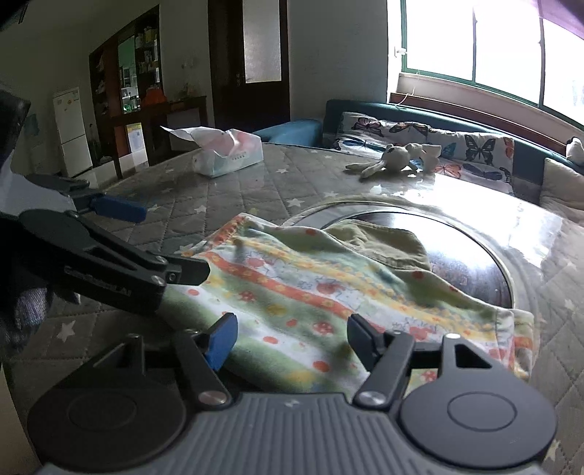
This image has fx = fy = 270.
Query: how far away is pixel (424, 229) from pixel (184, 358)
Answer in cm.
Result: 31.5
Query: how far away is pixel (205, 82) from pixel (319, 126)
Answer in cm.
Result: 140.6
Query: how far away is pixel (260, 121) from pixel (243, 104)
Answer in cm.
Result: 28.6
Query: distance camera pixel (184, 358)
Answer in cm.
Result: 7.2
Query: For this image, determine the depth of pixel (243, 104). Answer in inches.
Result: 93.4
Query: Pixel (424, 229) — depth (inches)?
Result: 12.2
